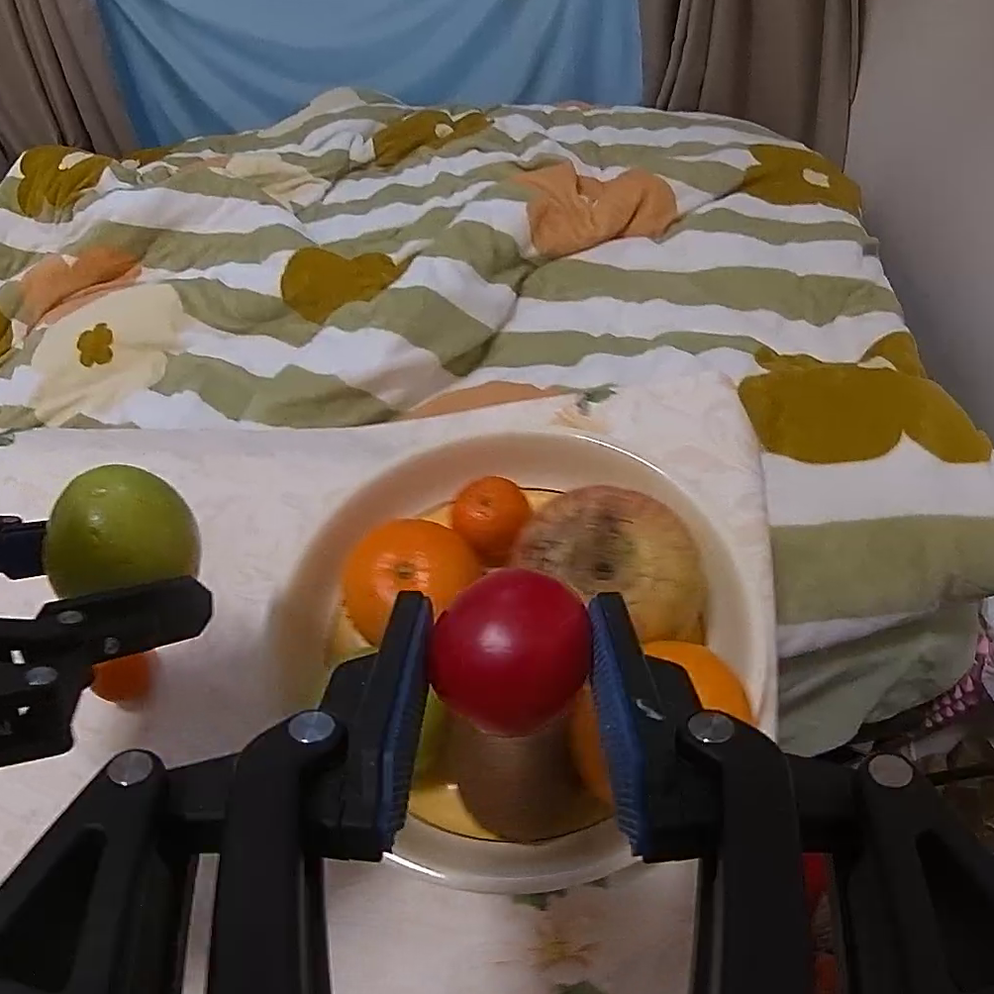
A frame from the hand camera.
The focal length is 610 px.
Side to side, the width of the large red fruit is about 2.8 centimeters.
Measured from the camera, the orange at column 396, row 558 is 22.9 centimeters away.
